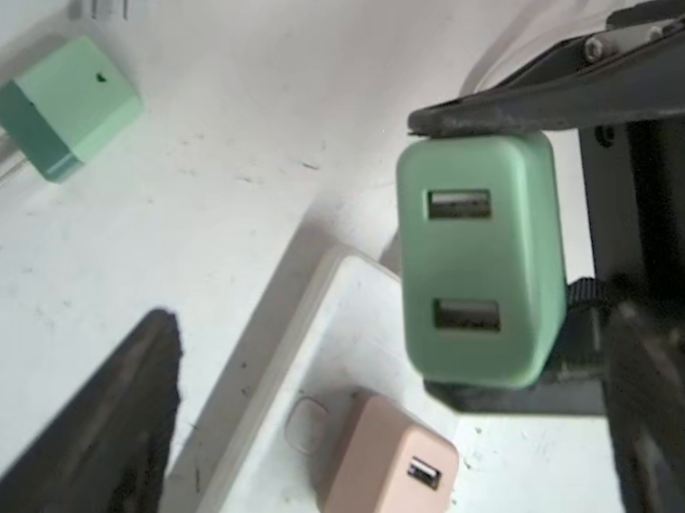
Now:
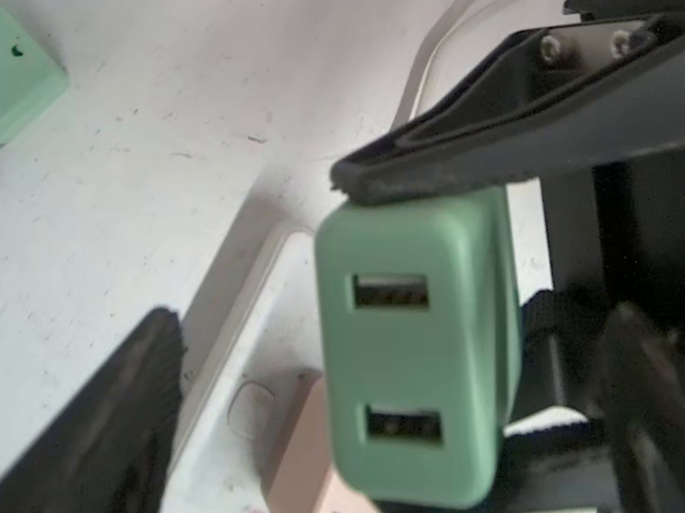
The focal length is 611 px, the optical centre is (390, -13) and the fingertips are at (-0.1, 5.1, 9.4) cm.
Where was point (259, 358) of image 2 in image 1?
[315, 375]
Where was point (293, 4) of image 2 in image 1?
[346, 38]
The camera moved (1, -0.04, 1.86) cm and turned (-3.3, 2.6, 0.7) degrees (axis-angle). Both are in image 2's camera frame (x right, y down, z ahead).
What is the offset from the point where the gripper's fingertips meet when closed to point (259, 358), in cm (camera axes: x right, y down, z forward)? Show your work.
In image 1: (315, 375)
Lens distortion: small
With the camera's turn undone = (315, 375) rotated by (3.3, -2.6, -0.7) degrees = (294, 331)
Shift in x = 294 - 259 = 35 px
Pixels from centre = 294 - 390 = -96 px
Depth = (focal length * move right - pixels from centre * move ahead) / shift = (611 * 1 - (-96) * 1.86) / 35 = (611 - (-178.56)) / 35 = 789.56 / 35 = 22.6 cm
Right of the camera: about -4.9 cm
Down from the camera: about 12.9 cm
From the fingertips = (right, down, depth) - fingertips = (-4.9, 12.9, 22.6) - (-0.1, 5.1, 9.4) = (-4.8, 7.8, 13.2) cm
Between the fingers? no
